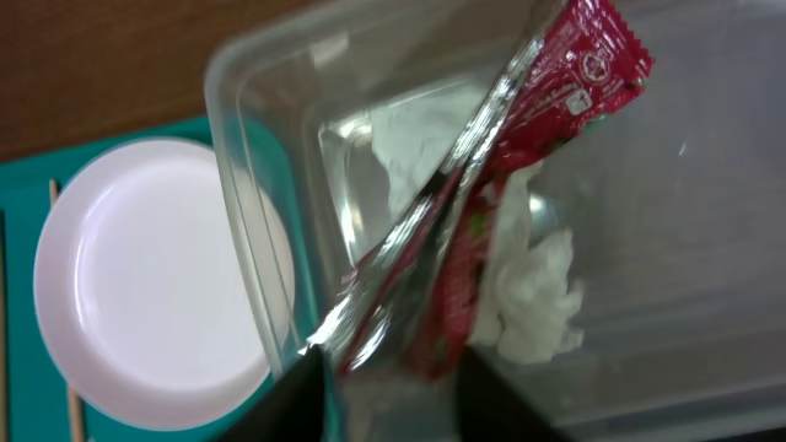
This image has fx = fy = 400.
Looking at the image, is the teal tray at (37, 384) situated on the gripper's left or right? Left.
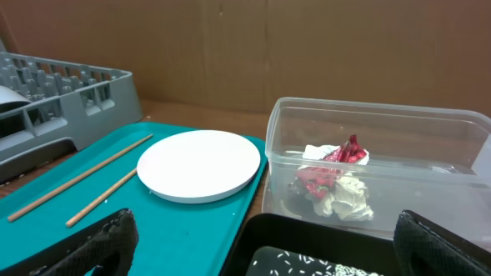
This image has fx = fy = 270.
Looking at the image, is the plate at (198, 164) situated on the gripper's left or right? Left.
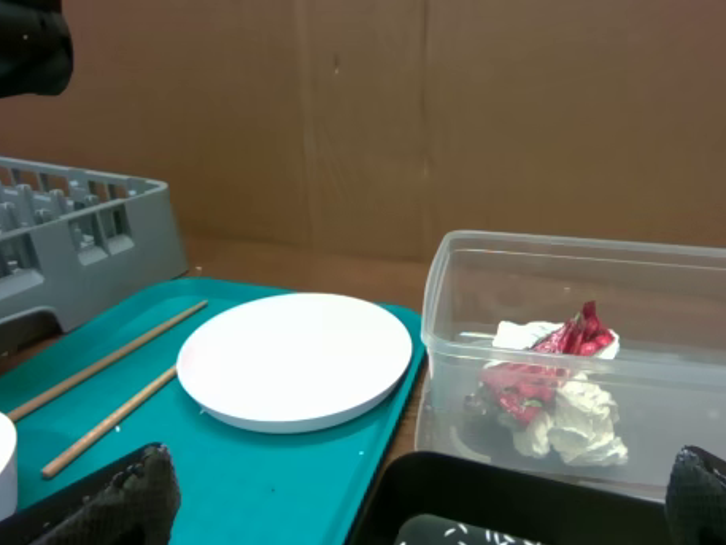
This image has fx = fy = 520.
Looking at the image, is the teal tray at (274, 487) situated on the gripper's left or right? Left.
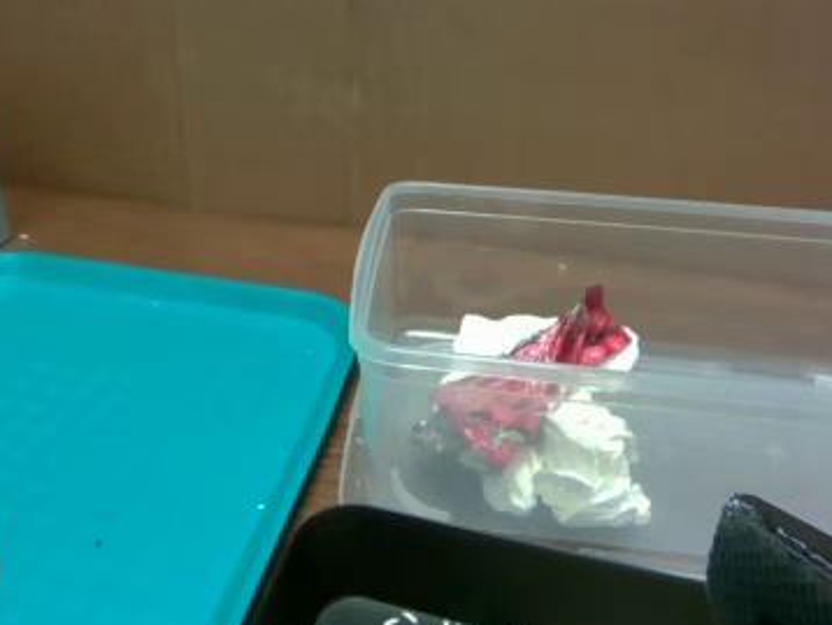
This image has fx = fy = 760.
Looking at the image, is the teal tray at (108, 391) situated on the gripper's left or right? Left.
